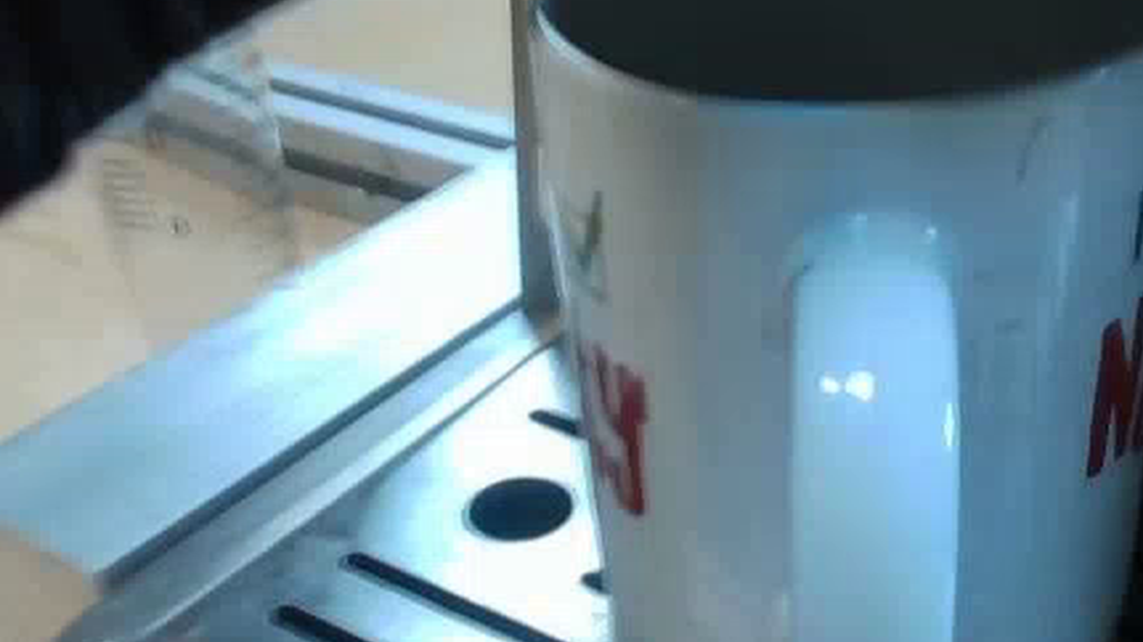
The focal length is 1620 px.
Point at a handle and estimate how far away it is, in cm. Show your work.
Location: (876, 388)
Edges: (794, 545), (956, 545)
Size in pixels = 956 - 794 = 162 px
Actual size ~ 1.5 cm
Distance from the camera = focal length * actual size / size in pixels = 1620 * 1.5 / 162 = 15.0 cm
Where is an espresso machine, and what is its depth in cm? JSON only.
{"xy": [287, 577], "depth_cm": 25.8}
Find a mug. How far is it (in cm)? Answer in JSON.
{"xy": [863, 131], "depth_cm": 16.4}
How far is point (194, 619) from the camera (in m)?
0.251
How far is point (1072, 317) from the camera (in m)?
0.182
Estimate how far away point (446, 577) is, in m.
0.255
